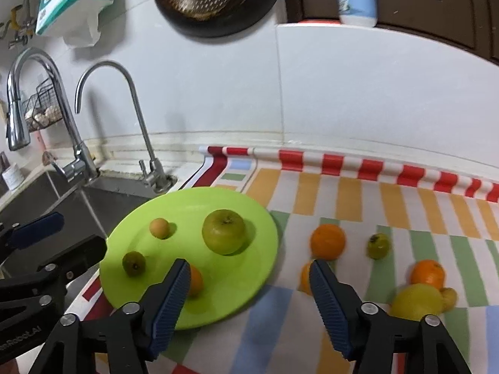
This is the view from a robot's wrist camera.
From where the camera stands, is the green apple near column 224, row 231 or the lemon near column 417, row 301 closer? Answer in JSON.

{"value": "lemon"}

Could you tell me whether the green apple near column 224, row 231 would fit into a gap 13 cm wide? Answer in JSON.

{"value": true}

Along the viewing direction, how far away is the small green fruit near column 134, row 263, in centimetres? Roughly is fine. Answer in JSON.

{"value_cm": 23}

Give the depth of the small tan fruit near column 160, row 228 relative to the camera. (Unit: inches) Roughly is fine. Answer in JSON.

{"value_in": 11}

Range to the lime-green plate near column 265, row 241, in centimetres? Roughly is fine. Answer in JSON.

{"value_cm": 25}

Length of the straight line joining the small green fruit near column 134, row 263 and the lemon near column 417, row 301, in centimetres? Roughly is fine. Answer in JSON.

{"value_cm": 28}

